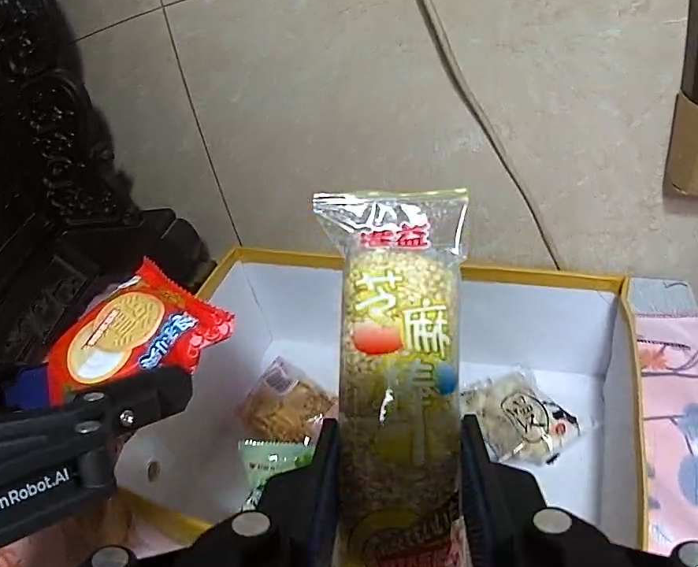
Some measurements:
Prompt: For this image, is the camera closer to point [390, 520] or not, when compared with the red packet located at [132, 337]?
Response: Yes

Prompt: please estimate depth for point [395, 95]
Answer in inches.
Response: Its depth is about 16.4 inches.

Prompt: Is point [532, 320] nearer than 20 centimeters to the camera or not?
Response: No

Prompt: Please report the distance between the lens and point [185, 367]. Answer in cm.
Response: Roughly 17.3 centimeters from the viewpoint.

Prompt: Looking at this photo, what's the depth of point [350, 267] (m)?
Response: Depth: 0.127 meters.

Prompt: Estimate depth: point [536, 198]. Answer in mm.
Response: Approximately 446 millimeters.

